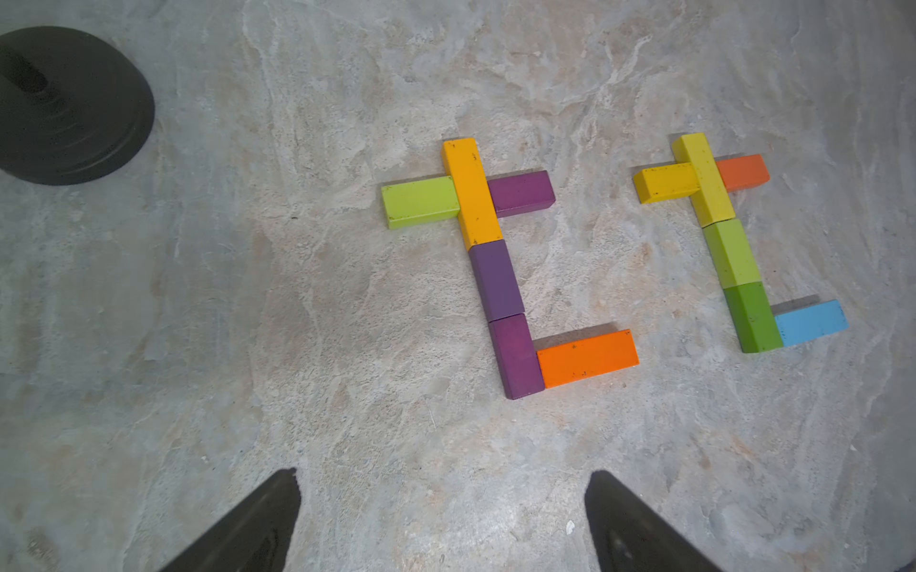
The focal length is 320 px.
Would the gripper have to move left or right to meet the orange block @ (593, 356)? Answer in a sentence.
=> Measured against the claw, the orange block @ (593, 356) lies right.
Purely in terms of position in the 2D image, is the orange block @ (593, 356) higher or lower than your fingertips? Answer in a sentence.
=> In the 2D image, the orange block @ (593, 356) appears higher than the fingertips.
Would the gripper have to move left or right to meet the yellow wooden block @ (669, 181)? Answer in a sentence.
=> Measured against the claw, the yellow wooden block @ (669, 181) lies right.
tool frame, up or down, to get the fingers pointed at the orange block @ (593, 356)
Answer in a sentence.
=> In the tool frame, pointing straight at the orange block @ (593, 356) requires the gripper to move down.
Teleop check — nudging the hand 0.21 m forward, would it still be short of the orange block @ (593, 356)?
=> Nope.
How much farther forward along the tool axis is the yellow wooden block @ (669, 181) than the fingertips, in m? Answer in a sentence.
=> Along where the gripper points, the separation between its tips and the yellow wooden block @ (669, 181) is 0.258 m.
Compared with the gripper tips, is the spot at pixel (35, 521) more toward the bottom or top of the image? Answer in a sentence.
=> The spot at pixel (35, 521) is closer to the bottom edge than the gripper tips.
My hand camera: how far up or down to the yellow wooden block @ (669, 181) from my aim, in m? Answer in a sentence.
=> In the gripper frame, the vertical correction needed to align with the yellow wooden block @ (669, 181) is 0.045 m up.
